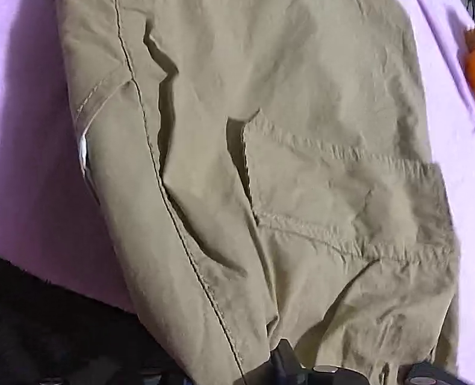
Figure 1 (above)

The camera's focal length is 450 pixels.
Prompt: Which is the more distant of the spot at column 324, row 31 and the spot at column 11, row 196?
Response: the spot at column 324, row 31

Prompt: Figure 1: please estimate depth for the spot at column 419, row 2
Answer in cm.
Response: 47.0 centimetres

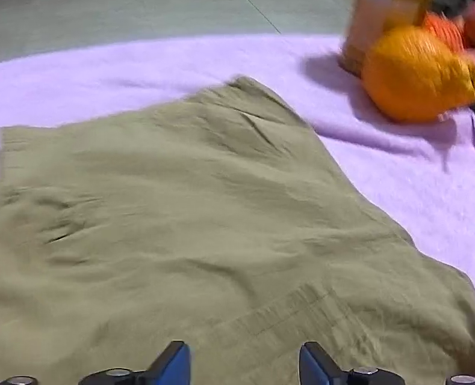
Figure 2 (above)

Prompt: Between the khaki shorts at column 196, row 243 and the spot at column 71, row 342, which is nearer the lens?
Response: the spot at column 71, row 342

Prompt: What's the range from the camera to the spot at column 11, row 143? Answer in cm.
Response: 31.5 centimetres

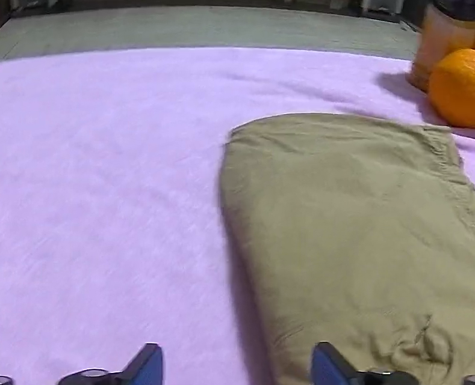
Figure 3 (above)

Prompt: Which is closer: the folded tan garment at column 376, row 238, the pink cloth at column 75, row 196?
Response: the folded tan garment

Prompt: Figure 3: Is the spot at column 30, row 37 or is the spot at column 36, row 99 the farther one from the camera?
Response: the spot at column 30, row 37

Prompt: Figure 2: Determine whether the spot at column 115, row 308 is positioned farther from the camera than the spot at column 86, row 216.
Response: nope

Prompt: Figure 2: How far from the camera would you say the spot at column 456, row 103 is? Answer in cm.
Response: 37.6 centimetres

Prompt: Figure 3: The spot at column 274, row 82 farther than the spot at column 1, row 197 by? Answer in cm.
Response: 19.0 centimetres

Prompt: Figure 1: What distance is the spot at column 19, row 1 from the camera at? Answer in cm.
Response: 15.7 centimetres

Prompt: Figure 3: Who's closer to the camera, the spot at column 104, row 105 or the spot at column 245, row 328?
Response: the spot at column 245, row 328

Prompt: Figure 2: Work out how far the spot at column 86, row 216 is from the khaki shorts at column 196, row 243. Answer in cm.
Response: 7.2 centimetres

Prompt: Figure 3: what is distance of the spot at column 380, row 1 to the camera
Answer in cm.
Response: 226.8 centimetres

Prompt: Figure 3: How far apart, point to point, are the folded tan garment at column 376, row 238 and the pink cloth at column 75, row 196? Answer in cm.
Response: 21.4 centimetres

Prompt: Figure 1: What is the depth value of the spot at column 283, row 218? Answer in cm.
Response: 18.5 centimetres

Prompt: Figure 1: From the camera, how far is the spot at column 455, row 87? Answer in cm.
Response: 48.6 centimetres

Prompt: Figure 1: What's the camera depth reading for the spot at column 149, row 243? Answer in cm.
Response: 12.6 centimetres

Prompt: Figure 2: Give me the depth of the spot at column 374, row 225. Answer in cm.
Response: 27.8 centimetres

